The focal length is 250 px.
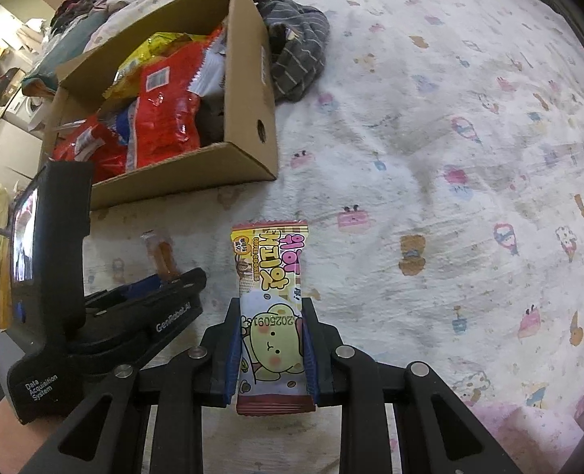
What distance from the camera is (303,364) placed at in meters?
0.092

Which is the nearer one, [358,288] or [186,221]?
[358,288]

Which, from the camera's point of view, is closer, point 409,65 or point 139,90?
point 139,90

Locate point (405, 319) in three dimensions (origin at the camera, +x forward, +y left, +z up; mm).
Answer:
(144, -75, -52)

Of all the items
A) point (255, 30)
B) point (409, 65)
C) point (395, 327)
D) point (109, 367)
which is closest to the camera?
point (109, 367)

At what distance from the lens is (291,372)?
3.56 inches

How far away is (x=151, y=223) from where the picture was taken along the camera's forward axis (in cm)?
22.2

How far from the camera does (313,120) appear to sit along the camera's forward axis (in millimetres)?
213

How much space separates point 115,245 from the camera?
0.229m

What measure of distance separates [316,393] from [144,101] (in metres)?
0.213

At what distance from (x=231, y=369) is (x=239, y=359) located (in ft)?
0.048

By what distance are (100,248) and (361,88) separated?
0.337 metres

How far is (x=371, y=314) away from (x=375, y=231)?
0.180 feet

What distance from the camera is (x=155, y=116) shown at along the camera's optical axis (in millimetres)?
146

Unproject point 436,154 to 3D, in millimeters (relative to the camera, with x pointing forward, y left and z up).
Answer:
(165, -114, 64)

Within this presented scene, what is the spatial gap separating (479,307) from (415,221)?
2.96 inches

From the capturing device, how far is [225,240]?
0.196 metres

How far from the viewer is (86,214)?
7.3 centimetres

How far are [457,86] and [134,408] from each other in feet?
1.013

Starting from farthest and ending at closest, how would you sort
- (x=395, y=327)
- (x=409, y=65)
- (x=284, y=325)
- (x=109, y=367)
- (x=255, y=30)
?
(x=409, y=65) → (x=255, y=30) → (x=395, y=327) → (x=284, y=325) → (x=109, y=367)

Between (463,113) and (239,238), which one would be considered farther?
(463,113)

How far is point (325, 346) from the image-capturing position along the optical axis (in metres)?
0.082

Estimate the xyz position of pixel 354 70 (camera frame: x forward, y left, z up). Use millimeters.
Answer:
(210, -68, 171)
